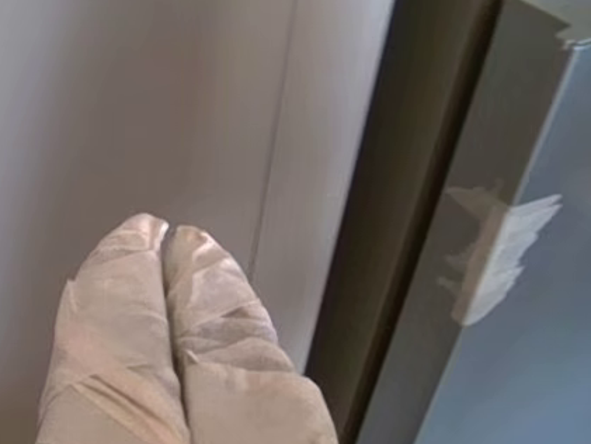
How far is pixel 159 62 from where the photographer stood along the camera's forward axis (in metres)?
0.440

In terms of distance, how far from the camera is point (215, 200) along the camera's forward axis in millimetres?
523

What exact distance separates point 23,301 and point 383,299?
268 mm

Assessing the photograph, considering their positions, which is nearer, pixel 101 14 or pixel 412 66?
pixel 101 14

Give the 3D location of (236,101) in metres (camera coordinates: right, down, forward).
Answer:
(-0.033, -0.062, 0.487)

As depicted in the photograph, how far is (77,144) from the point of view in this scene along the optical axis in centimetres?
43.8

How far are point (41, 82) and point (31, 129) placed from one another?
25 mm

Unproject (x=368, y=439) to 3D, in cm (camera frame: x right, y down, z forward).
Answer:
(5.2, 16.6, 72.8)

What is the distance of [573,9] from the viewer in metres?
0.512

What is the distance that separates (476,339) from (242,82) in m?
0.249

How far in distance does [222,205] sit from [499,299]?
0.190 metres

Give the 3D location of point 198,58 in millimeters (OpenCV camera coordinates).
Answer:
(-49, -79, 454)

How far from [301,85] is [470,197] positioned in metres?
0.130

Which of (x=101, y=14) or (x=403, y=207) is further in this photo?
(x=403, y=207)

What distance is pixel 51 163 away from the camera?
1.430 feet

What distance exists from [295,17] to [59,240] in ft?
0.530

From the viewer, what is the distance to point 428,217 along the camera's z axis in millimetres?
622

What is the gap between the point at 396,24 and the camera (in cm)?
56.9

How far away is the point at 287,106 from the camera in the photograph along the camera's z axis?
1.679 feet

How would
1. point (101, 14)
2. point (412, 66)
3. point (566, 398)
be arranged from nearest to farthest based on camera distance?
point (101, 14) < point (412, 66) < point (566, 398)

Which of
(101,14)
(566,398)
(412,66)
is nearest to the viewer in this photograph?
(101,14)

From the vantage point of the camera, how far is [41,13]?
385 mm
